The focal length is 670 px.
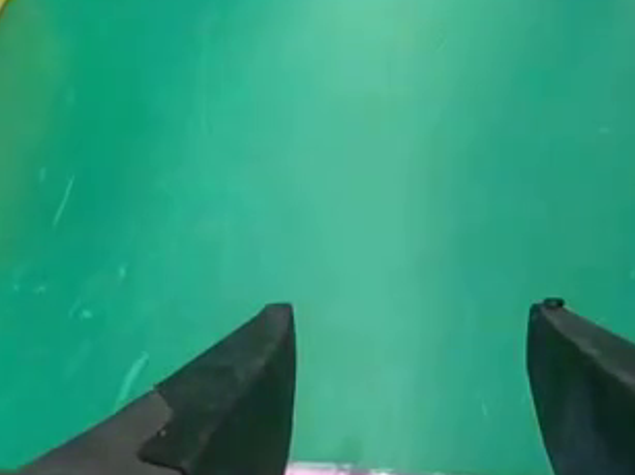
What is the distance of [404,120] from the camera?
27.3 centimetres

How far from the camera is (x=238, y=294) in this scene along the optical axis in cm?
24.0

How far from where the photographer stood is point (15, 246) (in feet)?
0.795

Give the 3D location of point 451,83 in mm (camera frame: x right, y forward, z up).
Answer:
(58, 282, 66)

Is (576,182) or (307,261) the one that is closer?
(307,261)

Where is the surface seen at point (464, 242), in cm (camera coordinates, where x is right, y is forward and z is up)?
(5.6, 25.2, -0.2)

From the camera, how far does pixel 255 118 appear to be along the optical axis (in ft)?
0.883

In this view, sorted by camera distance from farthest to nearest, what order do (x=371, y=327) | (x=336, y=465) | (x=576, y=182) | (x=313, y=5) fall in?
(x=313, y=5) → (x=576, y=182) → (x=371, y=327) → (x=336, y=465)

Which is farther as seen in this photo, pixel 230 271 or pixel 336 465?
pixel 230 271

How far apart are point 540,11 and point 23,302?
250mm

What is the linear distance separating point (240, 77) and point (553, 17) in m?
0.147

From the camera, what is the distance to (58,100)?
0.878 ft

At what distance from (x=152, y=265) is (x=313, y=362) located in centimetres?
6.7

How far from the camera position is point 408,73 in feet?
0.928

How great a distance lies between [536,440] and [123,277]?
0.153 meters

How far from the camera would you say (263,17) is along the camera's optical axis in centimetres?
29.0

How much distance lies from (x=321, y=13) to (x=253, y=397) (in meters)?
0.245

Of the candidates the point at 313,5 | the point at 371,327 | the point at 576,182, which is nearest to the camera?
the point at 371,327

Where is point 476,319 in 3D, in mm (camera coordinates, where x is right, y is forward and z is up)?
(58, 241, -29)

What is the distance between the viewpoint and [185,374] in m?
0.080

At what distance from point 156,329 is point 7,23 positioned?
14.9 cm

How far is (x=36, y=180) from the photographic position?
25.3 centimetres

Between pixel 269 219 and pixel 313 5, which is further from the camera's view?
pixel 313 5
